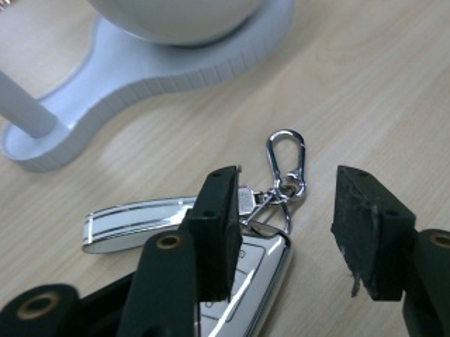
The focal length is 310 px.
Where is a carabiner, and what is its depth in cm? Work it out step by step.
Pixel: (288, 190)
Edge pixels: (271, 167), (304, 163)
Span in the image = sqrt((304 - 271)^2 + (167 - 163)^2) = 33 px
True span: about 1.7 cm
Distance = focal length * true span / span in the image = 310 * 1.7 / 33 = 16.0 cm
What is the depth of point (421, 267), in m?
0.062
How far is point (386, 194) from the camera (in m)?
0.081
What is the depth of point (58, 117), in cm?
20.1
